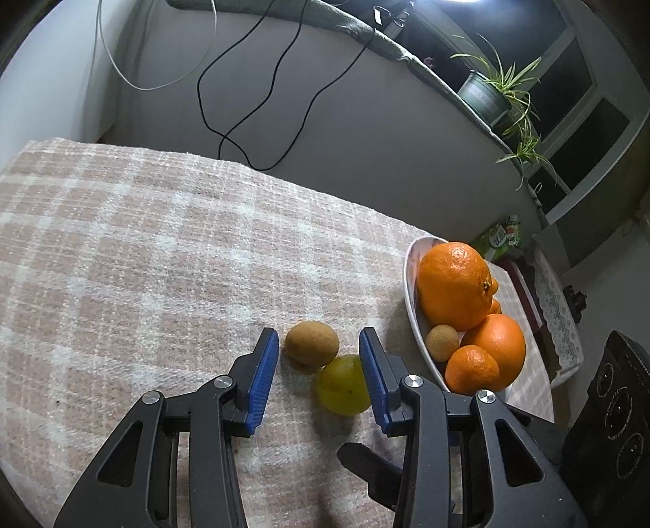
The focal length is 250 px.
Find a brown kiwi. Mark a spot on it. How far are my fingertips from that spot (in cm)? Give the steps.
Where the fingertips would meet: at (320, 335), depth: about 13.1 cm
Brown kiwi: at (312, 342), depth: about 12.3 cm
Ahead = object depth - fingertip depth = 12.3 - 13.1 = -0.8 cm
Right of the fingertips: about -0.4 cm
Down from the fingertips: about 0.2 cm
Straight-line distance = sqrt(ahead^2 + right^2 + down^2) = sqrt((-0.8)^2 + (-0.4)^2 + 0.2^2) = 0.9 cm
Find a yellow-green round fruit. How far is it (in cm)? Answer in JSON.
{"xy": [343, 386], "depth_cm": 11.4}
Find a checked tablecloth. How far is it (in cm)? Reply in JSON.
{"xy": [142, 260], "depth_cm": 11.5}
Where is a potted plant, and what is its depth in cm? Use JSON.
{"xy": [488, 94], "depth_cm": 41.1}
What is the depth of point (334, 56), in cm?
30.1
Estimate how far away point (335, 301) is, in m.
0.172
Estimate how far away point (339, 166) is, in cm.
52.6
